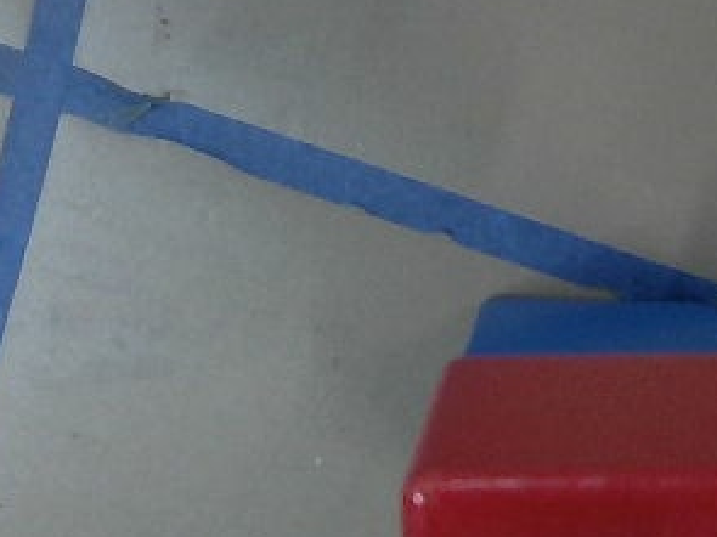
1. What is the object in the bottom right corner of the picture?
It is a shiny red block with rounded edges.
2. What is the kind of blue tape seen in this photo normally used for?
Masking or marking off areas
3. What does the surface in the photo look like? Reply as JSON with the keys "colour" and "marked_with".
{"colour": "grey", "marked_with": "strips of blue tape"}
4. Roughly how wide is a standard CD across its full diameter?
A standard CD is about 12 centimetres across.
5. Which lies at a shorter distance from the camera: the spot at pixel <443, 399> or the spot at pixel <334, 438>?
The spot at pixel <443, 399>
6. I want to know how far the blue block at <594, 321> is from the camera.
Roughly 21.2 cm
